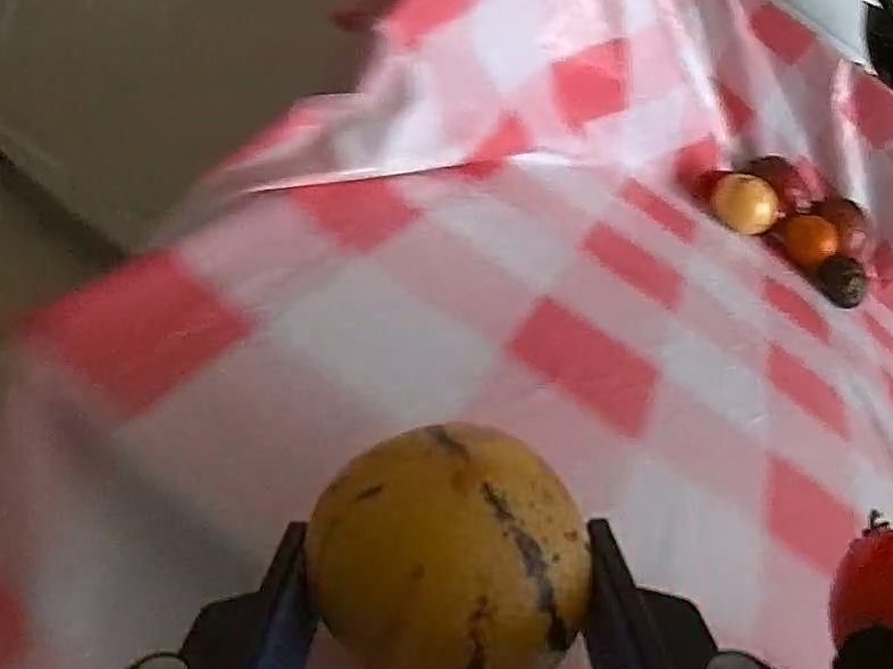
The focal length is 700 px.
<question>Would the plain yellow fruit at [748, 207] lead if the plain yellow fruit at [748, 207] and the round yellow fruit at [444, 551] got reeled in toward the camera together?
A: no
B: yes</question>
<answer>A</answer>
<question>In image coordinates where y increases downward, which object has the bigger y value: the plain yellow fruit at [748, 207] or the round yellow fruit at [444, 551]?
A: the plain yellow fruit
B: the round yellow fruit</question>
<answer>B</answer>
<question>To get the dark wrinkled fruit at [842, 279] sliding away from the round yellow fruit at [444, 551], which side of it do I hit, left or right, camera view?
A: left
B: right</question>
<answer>A</answer>
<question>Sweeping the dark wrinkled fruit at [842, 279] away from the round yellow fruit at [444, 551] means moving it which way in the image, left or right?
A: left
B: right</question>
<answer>B</answer>
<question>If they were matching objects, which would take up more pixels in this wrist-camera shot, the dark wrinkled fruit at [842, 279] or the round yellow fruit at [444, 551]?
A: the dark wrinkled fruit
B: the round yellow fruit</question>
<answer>B</answer>
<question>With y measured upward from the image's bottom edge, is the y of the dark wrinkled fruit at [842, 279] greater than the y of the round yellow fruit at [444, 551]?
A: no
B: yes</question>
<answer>B</answer>
